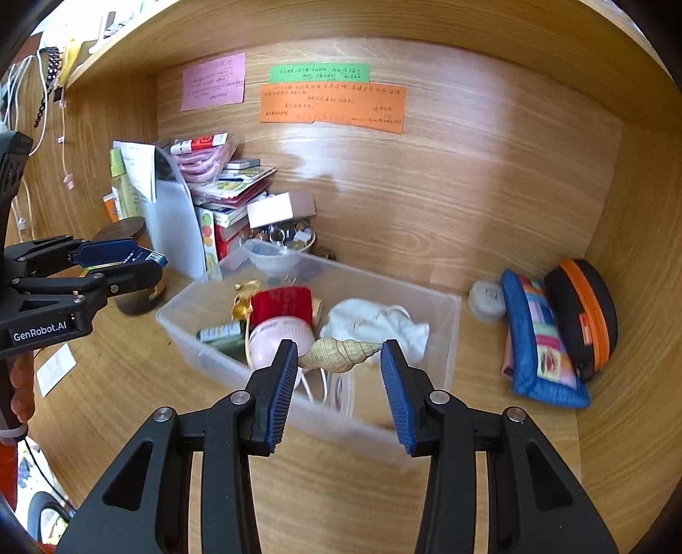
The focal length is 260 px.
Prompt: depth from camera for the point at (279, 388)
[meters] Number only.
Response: 0.082

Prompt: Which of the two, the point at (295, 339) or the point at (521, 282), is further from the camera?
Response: point at (521, 282)

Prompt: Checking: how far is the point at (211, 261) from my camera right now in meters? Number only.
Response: 0.352

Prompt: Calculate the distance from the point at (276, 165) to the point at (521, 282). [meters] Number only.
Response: 0.397

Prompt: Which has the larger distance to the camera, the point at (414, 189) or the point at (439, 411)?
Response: point at (414, 189)

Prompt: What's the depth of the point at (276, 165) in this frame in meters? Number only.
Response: 0.369

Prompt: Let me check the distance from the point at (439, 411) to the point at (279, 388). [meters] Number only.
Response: 0.052

